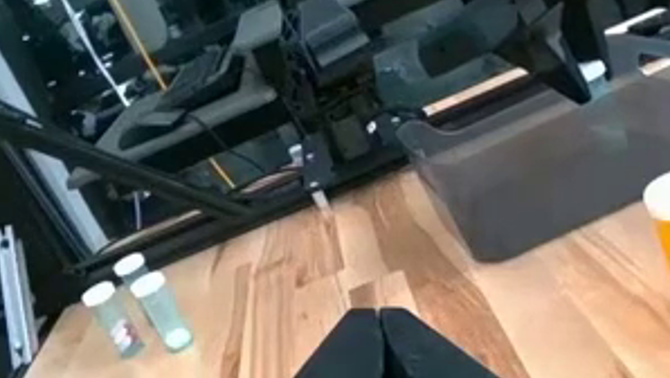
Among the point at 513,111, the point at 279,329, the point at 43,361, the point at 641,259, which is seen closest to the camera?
the point at 641,259

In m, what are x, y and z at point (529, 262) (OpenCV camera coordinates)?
(0.127, 0.048, 0.480)

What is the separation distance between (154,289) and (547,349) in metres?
0.300

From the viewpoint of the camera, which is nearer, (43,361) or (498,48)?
(498,48)

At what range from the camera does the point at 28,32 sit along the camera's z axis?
3.538m

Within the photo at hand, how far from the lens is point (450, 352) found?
0.087 meters

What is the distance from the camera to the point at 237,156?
1096 millimetres

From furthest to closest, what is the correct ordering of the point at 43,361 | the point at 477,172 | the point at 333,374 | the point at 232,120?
the point at 232,120, the point at 43,361, the point at 477,172, the point at 333,374

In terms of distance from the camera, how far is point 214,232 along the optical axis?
75.9 centimetres

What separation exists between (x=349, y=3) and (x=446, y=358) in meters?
1.053

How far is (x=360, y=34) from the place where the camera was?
2.343 ft

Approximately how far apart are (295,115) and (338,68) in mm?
71

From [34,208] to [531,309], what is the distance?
528mm

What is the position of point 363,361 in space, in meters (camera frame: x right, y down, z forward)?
(0.003, 0.020, 0.084)

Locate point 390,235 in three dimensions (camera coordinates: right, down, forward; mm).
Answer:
(45, 39, 606)

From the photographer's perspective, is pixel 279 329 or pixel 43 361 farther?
pixel 43 361

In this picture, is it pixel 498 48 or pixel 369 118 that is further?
pixel 369 118

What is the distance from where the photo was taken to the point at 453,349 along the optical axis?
88 mm

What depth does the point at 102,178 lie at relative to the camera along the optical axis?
77.2 cm

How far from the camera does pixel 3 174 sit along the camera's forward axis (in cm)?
72.1

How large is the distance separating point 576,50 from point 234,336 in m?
0.324

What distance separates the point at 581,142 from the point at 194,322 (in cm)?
33.5

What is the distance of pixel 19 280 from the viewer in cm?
71.9
